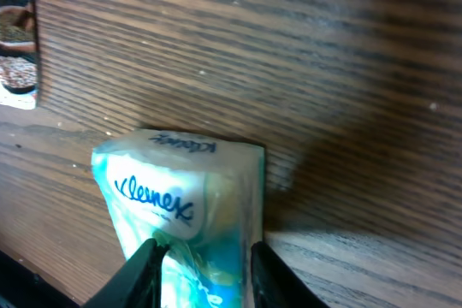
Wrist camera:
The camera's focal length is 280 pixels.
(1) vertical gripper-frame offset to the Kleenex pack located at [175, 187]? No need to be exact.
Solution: 3 cm up
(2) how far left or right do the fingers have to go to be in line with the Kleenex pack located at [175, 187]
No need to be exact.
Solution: 1 cm left
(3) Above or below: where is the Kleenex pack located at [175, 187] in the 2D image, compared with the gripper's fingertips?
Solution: above
